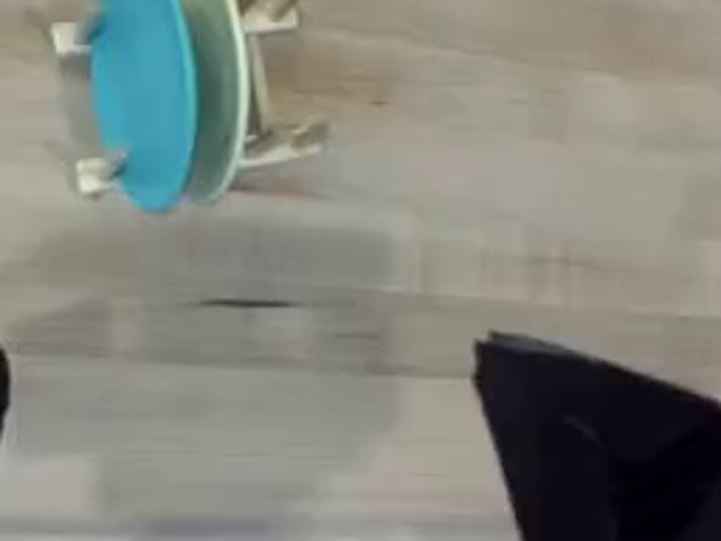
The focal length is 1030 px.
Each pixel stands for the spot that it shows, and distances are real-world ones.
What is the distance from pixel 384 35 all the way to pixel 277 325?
169mm

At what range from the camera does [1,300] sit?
485 mm

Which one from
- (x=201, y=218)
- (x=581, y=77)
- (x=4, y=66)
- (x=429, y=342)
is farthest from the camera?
(x=581, y=77)

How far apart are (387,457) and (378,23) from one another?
0.771ft

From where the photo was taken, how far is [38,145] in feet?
1.623

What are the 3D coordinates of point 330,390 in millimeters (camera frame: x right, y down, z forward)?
(-16, 64, 548)

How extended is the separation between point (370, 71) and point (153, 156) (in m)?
0.163

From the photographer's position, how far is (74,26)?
488 millimetres

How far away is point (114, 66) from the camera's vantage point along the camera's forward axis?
0.471 metres

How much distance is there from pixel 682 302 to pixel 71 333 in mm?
358

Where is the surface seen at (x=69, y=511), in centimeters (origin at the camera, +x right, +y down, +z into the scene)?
(-14.3, 11.9, 49.3)

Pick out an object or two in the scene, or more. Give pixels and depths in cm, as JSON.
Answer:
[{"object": "dowel dish rack", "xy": [266, 145], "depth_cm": 52.8}, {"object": "teal plate", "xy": [142, 80], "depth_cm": 44.3}]

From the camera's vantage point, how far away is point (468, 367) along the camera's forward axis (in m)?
0.578

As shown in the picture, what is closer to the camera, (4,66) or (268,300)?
(4,66)

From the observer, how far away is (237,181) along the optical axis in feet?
1.749

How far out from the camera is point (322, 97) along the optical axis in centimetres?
55.4

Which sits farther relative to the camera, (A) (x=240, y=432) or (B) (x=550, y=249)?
(B) (x=550, y=249)

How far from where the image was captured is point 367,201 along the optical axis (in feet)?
1.840
